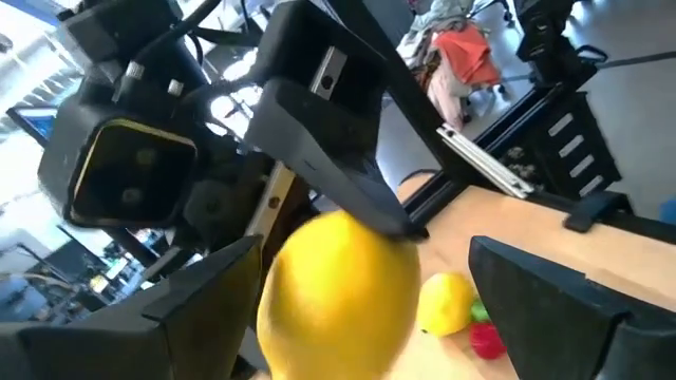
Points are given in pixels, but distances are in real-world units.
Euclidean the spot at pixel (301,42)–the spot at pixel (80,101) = 9.5cm
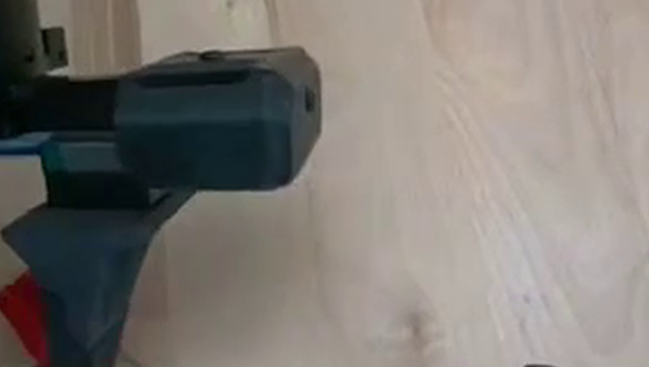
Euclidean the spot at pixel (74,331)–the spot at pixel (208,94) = 7.2cm
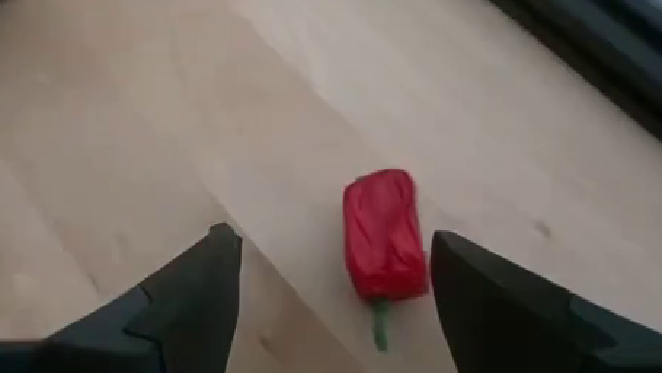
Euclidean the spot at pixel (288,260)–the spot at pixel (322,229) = 1.4cm
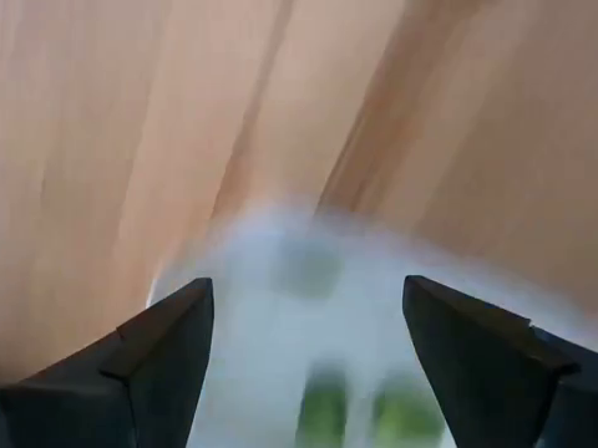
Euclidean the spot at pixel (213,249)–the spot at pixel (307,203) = 5.8cm
